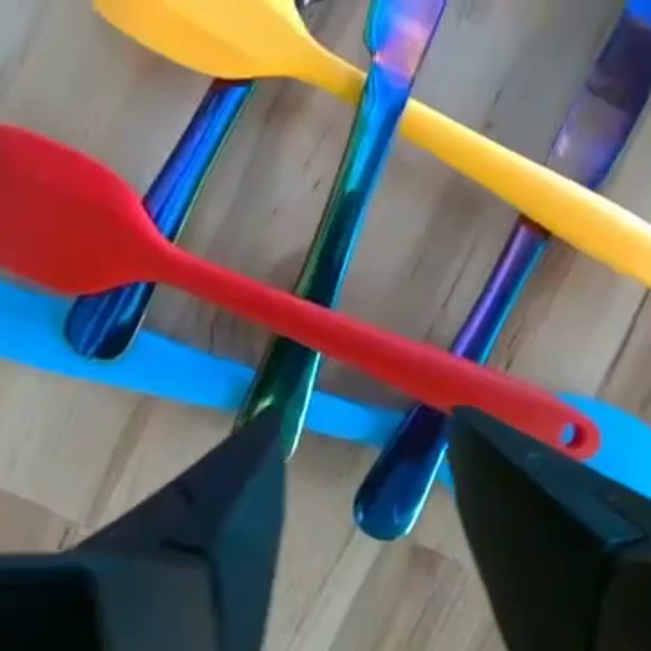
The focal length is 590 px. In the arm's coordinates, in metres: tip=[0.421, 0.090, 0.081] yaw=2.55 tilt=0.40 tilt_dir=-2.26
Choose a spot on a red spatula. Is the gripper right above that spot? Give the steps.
Red spatula: pixel (26, 205)
Spot straight below the gripper: (341, 390)
Error right in the image ~ -0.091 m
Error up in the image ~ 0.053 m
Image right, in the arm's axes = (cos(yaw), sin(yaw)) = (cos(2.55), sin(2.55)) = (-0.830, 0.558)
Image up, in the arm's axes = (-sin(yaw), cos(yaw)) = (-0.558, -0.830)
Move = error right * image right + error up * image up = -0.091 * (-0.830, 0.558) + 0.053 * (-0.558, -0.830) = (0.046, -0.095) m
New position = tip + move = (0.421, 0.090) + (0.046, -0.095) = (0.467, -0.005) m
Distance to move = sqrt(0.046**2 + (-0.095)**2) = 0.106 m
Lined up (within 0.02 m)? 0.106 >= 0.02, so no
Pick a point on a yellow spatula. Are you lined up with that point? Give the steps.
Yellow spatula: pixel (239, 38)
Spot straight below the gripper: (341, 390)
Error right in the image ~ -0.032 m
Error up in the image ~ 0.101 m
Image right, in the arm's axes = (cos(yaw), sin(yaw)) = (cos(2.55), sin(2.55)) = (-0.830, 0.558)
Image up, in the arm's axes = (-sin(yaw), cos(yaw)) = (-0.558, -0.830)
Move = error right * image right + error up * image up = -0.032 * (-0.830, 0.558) + 0.101 * (-0.558, -0.830) = (-0.030, -0.102) m
New position = tip + move = (0.421, 0.090) + (-0.030, -0.102) = (0.391, -0.012) m
Distance to move = sqrt((-0.030)**2 + (-0.102)**2) = 0.106 m
Lined up (within 0.02 m)? 0.106 >= 0.02, so no
